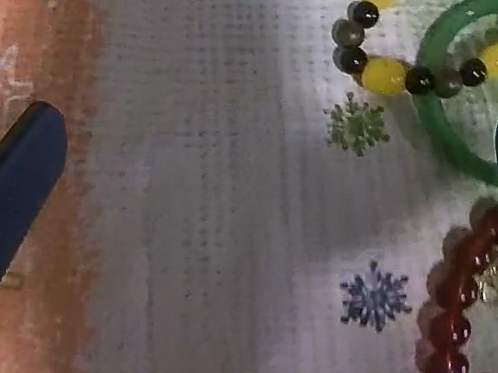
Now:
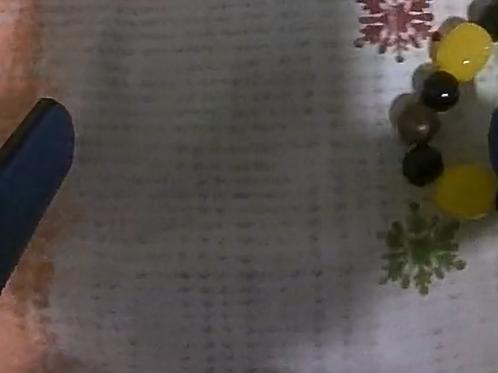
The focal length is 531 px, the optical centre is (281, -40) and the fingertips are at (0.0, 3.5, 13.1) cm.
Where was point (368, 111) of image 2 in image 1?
[316, 29]
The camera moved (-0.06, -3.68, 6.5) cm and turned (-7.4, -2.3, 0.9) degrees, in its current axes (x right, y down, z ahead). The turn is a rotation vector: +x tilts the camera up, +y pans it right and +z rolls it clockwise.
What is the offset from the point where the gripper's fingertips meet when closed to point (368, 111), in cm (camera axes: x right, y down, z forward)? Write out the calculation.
In image 1: (316, 29)
Lens distortion: small
Without the rotation = (316, 29) rotated by (7.4, 2.3, -0.9) degrees = (338, -41)
Shift in y = -41 - 111 = -152 px
Pixels from centre = -41 - (-40) = -1 px
Depth = (focal length * move down - pixels from centre * move ahead) / shift = (531 * (-3.68) - (-1) * 6.5) / (-152) = (-1954.08 - (-6.5)) / (-152) = -1947.58 / (-152) = 12.8 cm
Right of the camera ≈ 2.2 cm
Down from the camera ≈ 3.8 cm
From the fingertips = (right, down, depth) - fingertips = (2.2, 3.8, 12.8) - (0.0, 3.5, 13.1) = (2.2, 0.3, -0.3) cm
Between the fingers? maybe
